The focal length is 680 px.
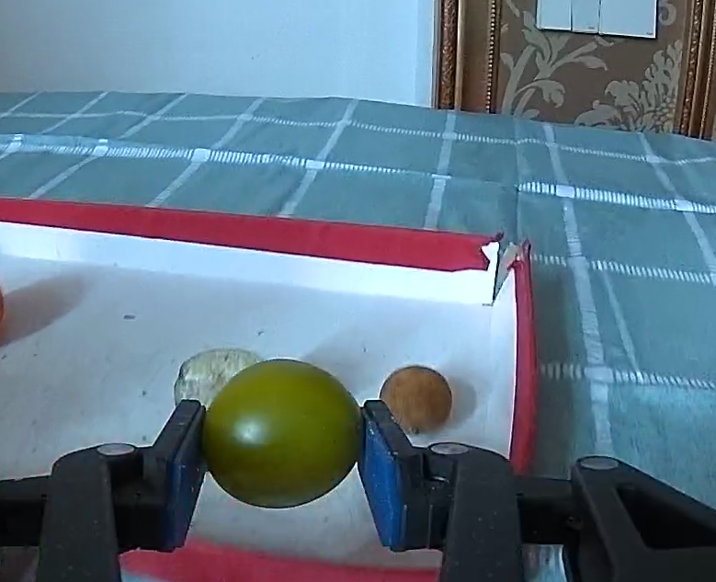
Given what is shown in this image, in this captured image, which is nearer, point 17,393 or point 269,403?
point 269,403

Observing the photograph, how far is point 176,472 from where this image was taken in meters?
0.099

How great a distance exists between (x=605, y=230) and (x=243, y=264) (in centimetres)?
22.8

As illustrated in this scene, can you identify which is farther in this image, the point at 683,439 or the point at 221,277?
the point at 221,277

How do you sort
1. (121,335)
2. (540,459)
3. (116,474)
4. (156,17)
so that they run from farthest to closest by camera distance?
(156,17) > (121,335) > (540,459) > (116,474)

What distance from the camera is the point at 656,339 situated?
1.025 ft

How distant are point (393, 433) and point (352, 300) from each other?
8.45 inches

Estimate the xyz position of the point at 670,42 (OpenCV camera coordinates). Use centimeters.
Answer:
(43.1, -32.5, 81.9)

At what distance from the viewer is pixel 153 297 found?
32.6 centimetres

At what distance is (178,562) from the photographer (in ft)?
0.576

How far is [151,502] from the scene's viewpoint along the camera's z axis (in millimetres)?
90

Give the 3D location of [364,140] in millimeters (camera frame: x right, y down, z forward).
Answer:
(6, -120, 543)

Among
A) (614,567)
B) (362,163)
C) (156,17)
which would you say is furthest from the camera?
(156,17)

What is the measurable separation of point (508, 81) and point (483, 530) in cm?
82.4

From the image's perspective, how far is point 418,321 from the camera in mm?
316

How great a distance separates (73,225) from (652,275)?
12.74 inches

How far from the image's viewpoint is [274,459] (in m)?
0.123

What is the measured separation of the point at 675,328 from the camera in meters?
0.321

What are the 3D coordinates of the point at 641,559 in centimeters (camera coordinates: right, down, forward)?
(3.2, 3.0, 6.7)

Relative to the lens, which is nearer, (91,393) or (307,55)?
(91,393)

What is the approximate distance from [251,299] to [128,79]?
667mm

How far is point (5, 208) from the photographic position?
352mm

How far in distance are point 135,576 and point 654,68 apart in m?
0.887
